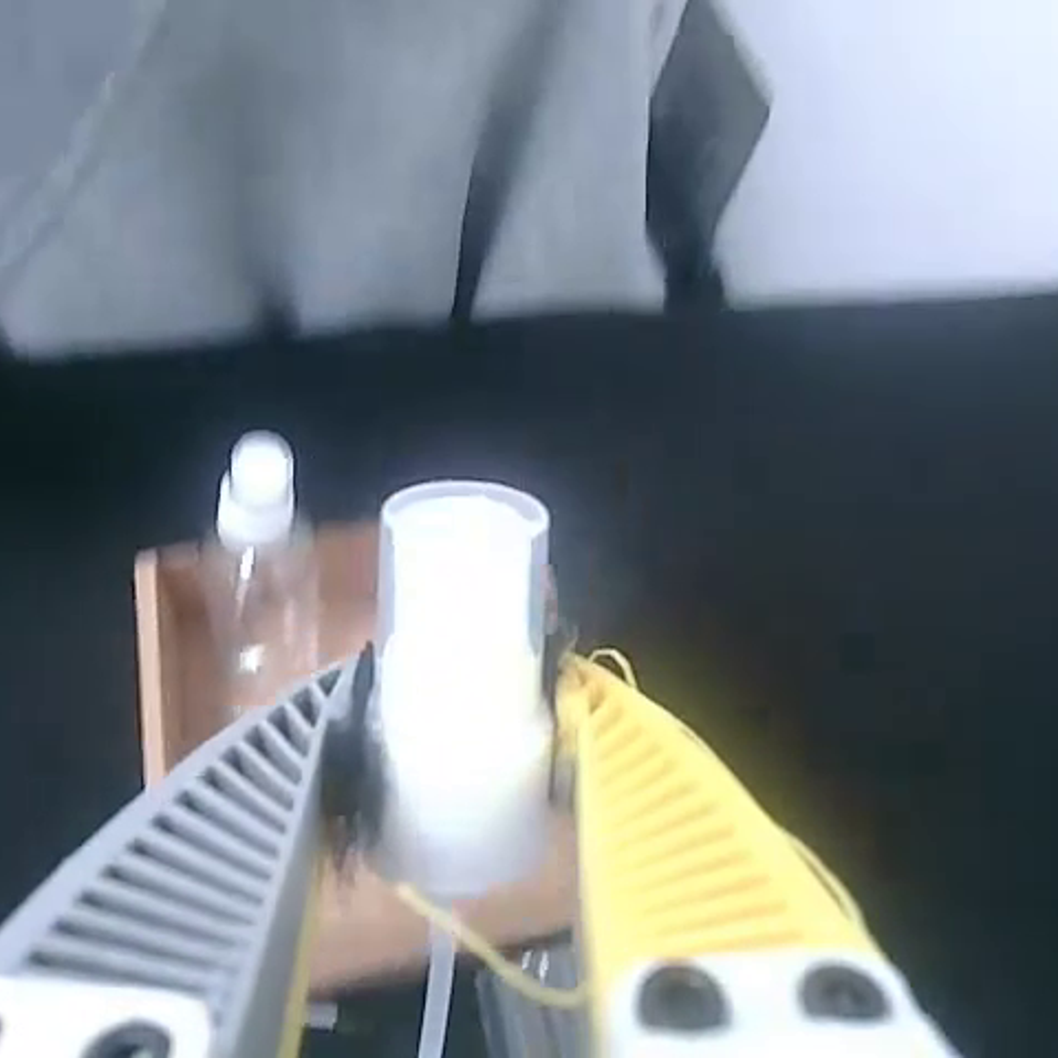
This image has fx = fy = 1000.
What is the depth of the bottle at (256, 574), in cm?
40.9
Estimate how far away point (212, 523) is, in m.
0.46
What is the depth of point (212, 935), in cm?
8.5
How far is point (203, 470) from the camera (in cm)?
47.8
